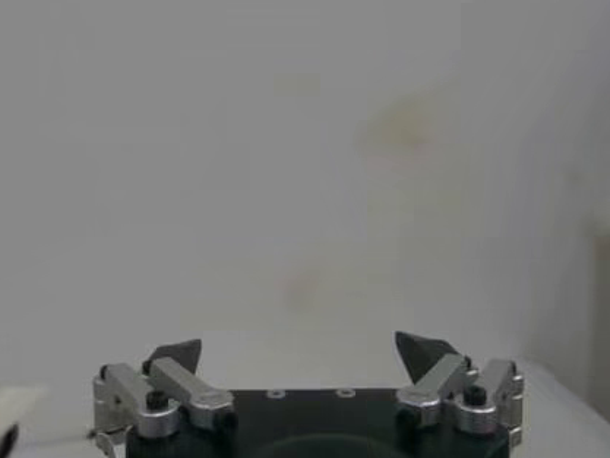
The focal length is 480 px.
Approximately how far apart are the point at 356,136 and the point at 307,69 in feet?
0.33

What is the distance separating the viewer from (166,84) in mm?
582

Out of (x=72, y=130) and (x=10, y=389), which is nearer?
(x=10, y=389)

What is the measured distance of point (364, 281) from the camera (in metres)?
0.63

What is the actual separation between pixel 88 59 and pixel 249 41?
198 millimetres

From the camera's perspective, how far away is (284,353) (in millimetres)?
632

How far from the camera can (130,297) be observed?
0.61 meters

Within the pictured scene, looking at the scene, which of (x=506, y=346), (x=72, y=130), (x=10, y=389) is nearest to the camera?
(x=10, y=389)

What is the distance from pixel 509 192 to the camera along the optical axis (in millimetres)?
624

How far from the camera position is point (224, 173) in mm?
599

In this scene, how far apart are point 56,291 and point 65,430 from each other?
195mm

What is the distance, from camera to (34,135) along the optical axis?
0.58 metres

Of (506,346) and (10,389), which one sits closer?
(10,389)

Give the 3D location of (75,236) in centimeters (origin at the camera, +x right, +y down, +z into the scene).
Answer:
(-29.4, 0.9, 59.9)

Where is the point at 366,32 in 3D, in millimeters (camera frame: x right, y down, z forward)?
(73, -237, 589)

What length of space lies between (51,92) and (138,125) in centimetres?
11.3

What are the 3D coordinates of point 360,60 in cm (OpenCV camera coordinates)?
(6.6, -20.4, 59.2)

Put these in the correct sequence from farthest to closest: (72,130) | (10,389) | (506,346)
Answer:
1. (506,346)
2. (72,130)
3. (10,389)

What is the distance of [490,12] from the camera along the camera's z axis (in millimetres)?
596

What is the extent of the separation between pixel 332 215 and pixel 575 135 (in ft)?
1.05

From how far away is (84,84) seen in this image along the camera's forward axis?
576mm

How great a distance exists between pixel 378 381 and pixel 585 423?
0.784ft
